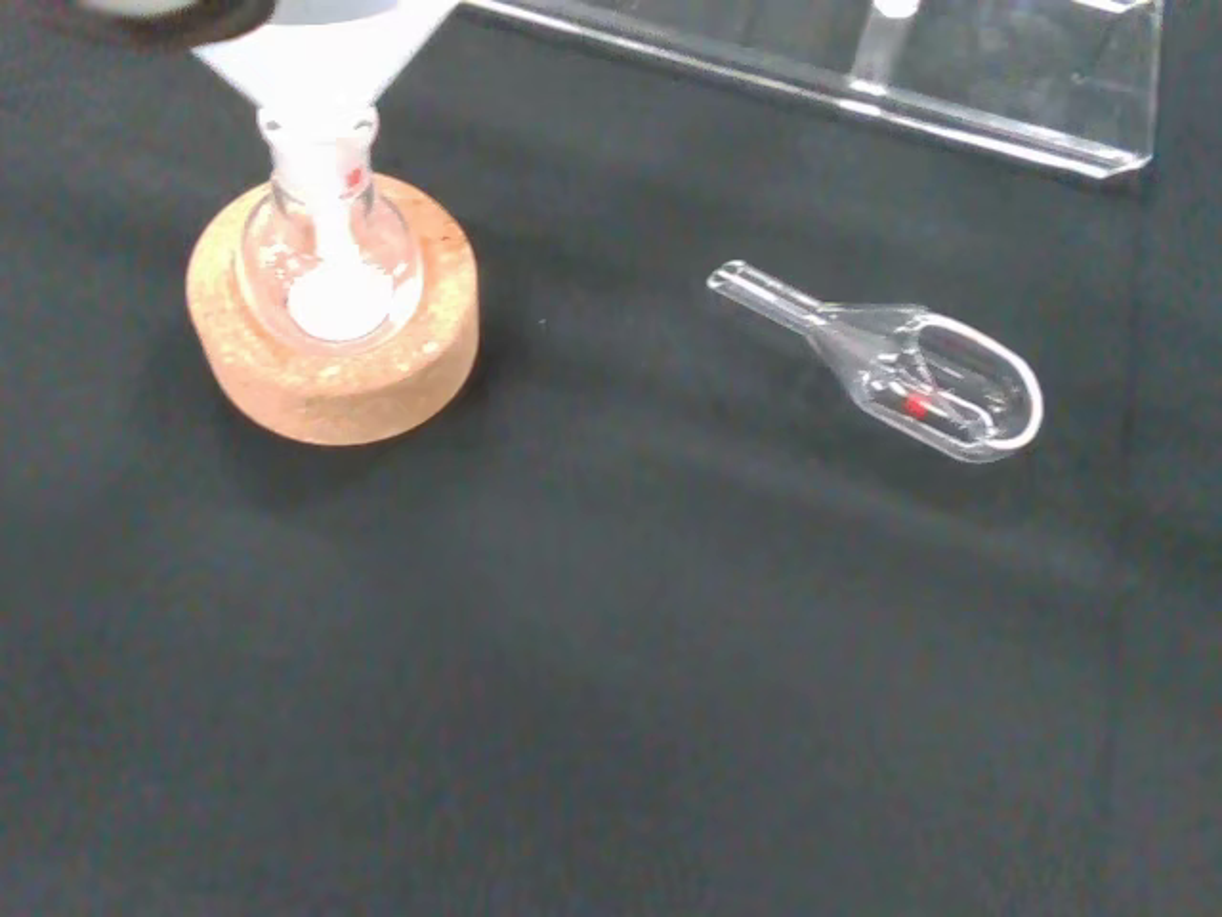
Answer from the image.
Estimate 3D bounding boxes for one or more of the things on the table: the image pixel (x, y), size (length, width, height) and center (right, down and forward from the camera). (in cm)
1. clear glass scoop: [927, 375], [10.8, 3.1, 2.5], [7.9, -3.4, 35.7] cm

